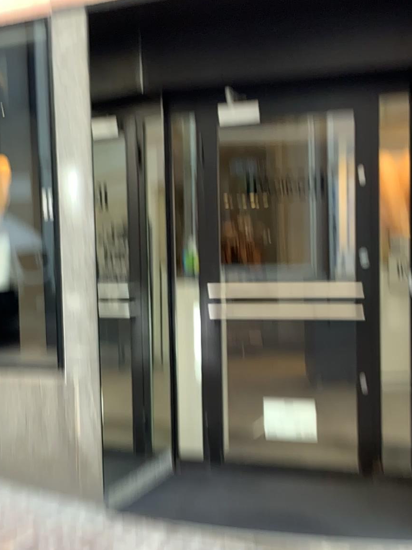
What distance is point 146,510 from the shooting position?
392 cm

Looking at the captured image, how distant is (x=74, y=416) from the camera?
12.6 feet

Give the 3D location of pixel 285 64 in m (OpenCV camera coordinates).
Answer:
(0.41, -1.09, 4.03)

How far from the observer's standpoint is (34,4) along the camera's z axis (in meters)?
3.84

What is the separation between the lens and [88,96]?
3942 millimetres

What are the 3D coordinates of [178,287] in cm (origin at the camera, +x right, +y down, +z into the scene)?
(-18, 8, 486)

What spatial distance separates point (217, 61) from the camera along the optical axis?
4142mm

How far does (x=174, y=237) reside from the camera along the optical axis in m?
4.82

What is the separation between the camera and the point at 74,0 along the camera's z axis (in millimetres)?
3735

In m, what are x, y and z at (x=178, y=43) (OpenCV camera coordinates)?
(-0.15, -1.26, 4.22)

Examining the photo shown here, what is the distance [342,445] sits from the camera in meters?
4.94

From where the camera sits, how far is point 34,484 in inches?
158

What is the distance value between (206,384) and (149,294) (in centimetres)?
69
